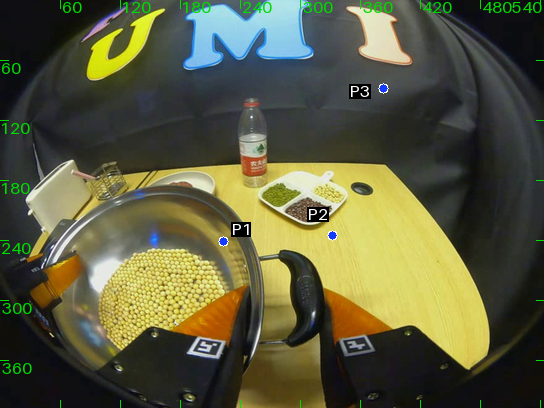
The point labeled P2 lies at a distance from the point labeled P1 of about 21 cm.
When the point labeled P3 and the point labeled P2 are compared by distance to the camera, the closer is the point labeled P2.
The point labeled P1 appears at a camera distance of 18 cm.
